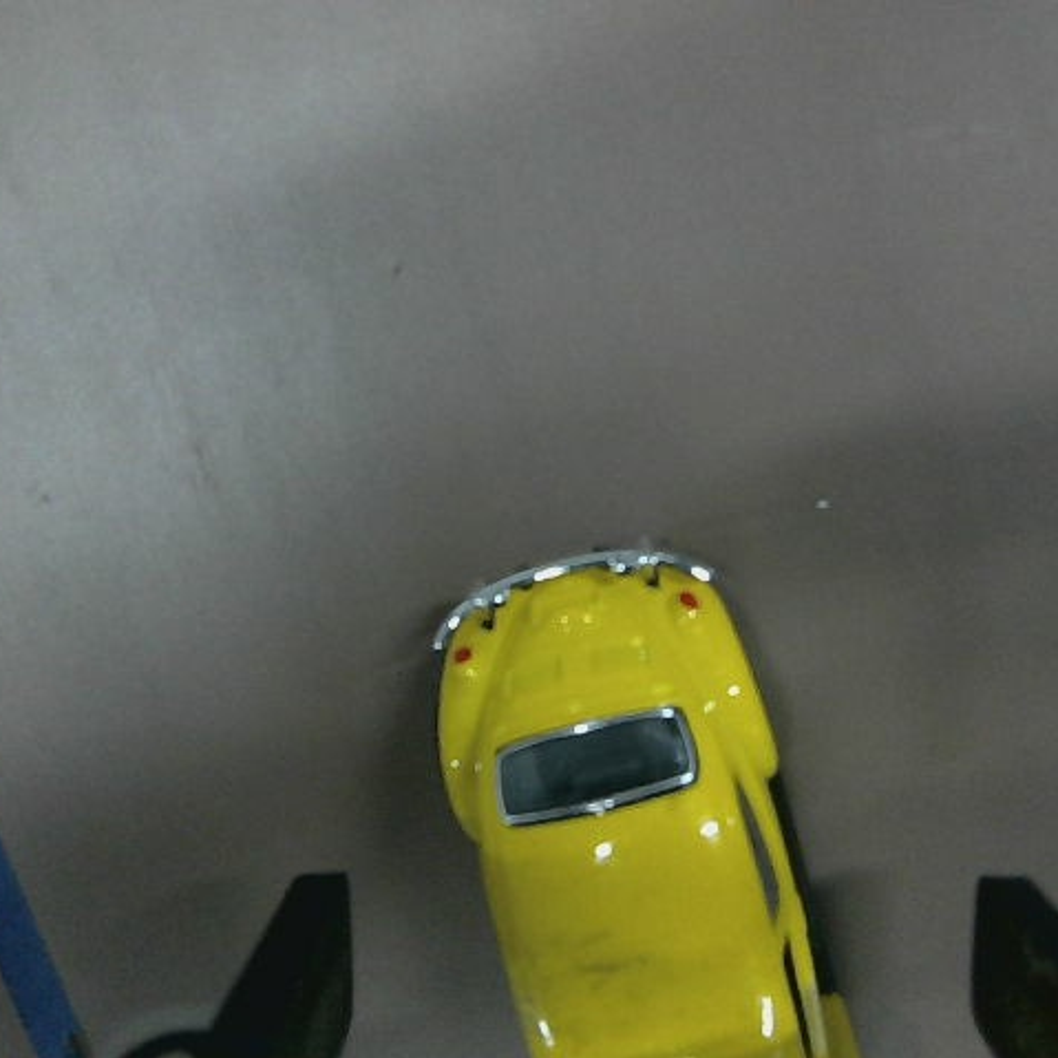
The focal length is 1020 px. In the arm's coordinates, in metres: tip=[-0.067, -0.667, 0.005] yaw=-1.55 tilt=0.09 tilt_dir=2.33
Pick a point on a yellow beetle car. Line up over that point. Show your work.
Yellow beetle car: pixel (608, 756)
Where the gripper would land: (652, 900)
Error right in the image ≈ -0.005 m
Error up in the image ≈ 0.033 m
Image right, in the arm's axes = (cos(yaw), sin(yaw)) = (cos(-1.55), sin(-1.55)) = (0.021, -1.000)
Image up, in the arm's axes = (-sin(yaw), cos(yaw)) = (1.000, 0.021)
Move = error right · image right + error up · image up = -0.005 · (0.021, -1.000) + 0.033 · (1.000, 0.021) = (0.033, 0.006) m
Target = tip + move = (-0.067, -0.667) + (0.033, 0.006) = (-0.034, -0.661) m
Distance to move = √(0.033² + 0.006²) = 0.034 m
Lined up to begin with (within 0.02 m)? 0.034 ≥ 0.02, so no
